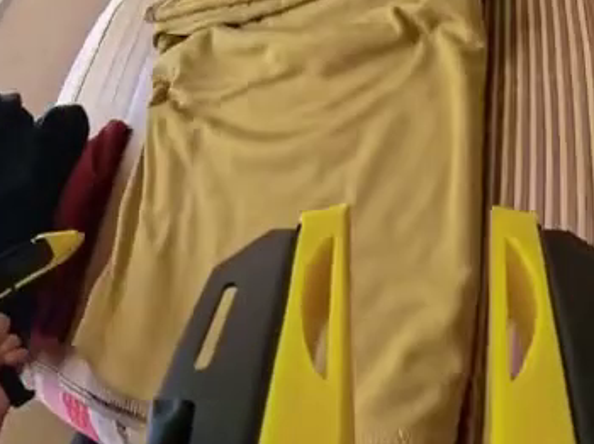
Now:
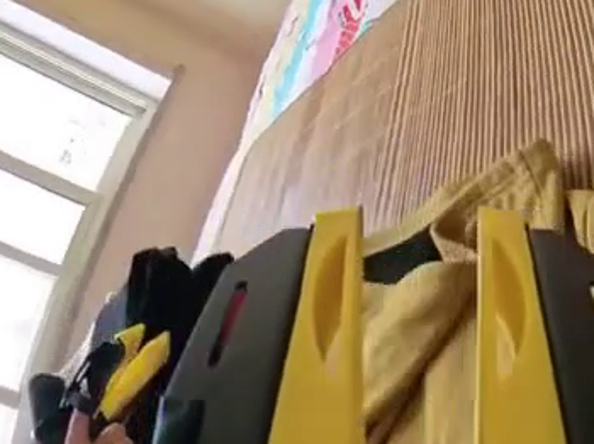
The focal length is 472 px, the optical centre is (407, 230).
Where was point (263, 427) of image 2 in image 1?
on the gripper
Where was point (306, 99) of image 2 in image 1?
out of view
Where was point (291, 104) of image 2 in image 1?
out of view
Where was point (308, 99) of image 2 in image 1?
out of view
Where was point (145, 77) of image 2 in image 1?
out of view
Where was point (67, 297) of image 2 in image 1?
out of view
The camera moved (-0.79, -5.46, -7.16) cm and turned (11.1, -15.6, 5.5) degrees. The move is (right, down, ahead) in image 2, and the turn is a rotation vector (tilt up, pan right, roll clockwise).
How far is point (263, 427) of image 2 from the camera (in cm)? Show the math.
In image 1: it moves with the camera, so can't triangulate
Depth ≈ 6.8 cm
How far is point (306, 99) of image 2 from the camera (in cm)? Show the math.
In image 1: out of view, so can't triangulate
Depth ≈ 103.5 cm
